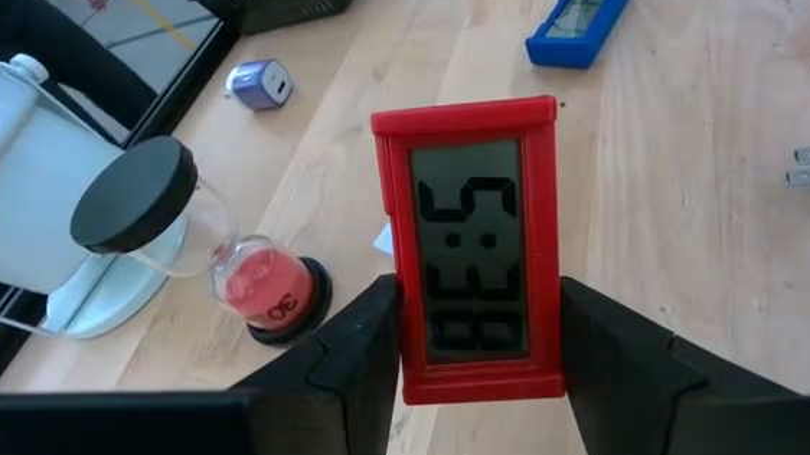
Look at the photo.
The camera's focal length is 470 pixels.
**Question:** If the image is read out row by row starting from the top, is the red clock at (466,154) reached before the blue block at (568,52)?
**Answer:** no

**Question:** Which of the red clock at (466,154) or the blue block at (568,52) would a ball rolled straight from the camera at constant speed hit first, if aimed at each in turn?
**Answer:** the red clock

**Question:** In a top-to-bottom list of what's in the photo, would the red clock at (466,154) be placed ahead of the blue block at (568,52)?
**Answer:** no

